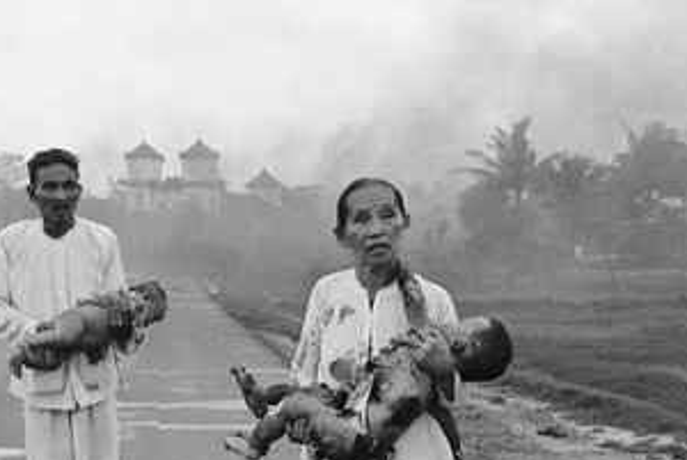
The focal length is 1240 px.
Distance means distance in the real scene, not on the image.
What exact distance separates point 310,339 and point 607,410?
851 cm

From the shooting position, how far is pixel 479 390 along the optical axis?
1366cm

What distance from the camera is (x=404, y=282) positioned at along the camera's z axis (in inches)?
146

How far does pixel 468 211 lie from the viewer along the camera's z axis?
38.3 meters

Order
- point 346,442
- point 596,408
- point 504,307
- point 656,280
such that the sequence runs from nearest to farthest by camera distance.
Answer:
1. point 346,442
2. point 596,408
3. point 504,307
4. point 656,280

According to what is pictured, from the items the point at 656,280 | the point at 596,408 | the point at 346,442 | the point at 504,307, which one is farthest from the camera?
the point at 656,280

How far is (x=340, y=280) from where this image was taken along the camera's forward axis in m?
3.78

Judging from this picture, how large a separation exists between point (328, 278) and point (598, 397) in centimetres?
929

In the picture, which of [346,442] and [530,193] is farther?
[530,193]

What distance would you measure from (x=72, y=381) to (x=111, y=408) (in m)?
0.22

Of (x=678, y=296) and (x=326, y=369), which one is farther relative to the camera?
(x=678, y=296)

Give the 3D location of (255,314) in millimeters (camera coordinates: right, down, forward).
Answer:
(-1822, 1751, 25626)

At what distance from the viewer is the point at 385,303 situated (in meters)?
3.70

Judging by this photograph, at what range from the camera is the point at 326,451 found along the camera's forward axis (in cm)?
352

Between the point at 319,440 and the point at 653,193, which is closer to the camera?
the point at 319,440

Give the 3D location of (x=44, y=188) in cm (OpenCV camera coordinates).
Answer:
(-112, -15, 466)

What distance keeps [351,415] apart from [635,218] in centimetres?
3735

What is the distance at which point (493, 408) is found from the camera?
12.2 meters

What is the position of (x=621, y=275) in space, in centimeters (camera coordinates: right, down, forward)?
(838, 139, 3771)

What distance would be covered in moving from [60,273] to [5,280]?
221 mm

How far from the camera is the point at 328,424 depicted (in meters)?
3.51

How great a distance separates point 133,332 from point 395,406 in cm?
157

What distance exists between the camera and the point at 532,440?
391 inches
